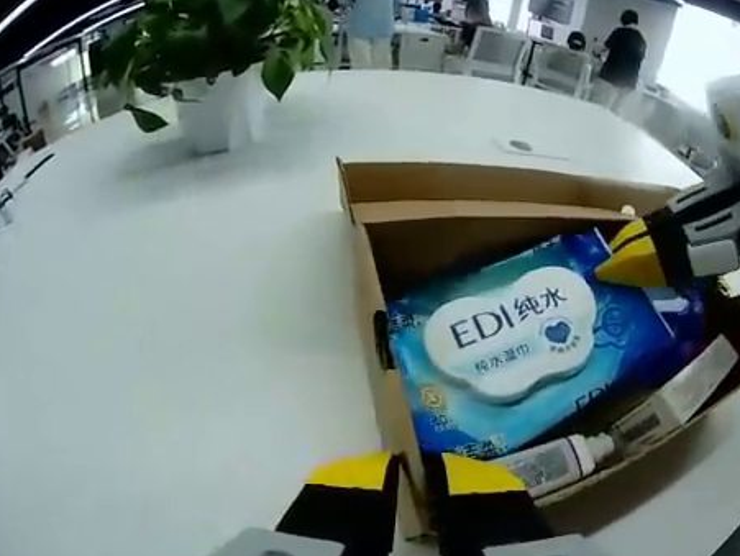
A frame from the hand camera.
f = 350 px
how far apart the spot at (644,289) and the spot at (307,158)
Use cm. Return JSON. -> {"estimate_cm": 41.5}
How much distance separates the camera from the spot at (607,505), in cm? Return JSON. -> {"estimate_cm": 14.4}
depth from camera for the spot at (427,30)
Use cm. Return JSON. -> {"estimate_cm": 256.4}
Depth to the spot at (644,289), please. Use cm. Return JSON. -> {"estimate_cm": 17.9}
Which lies at a shorter distance from the camera: the spot at (524,110) or the spot at (584,278)? Return JSON. -> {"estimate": "spot at (584,278)"}
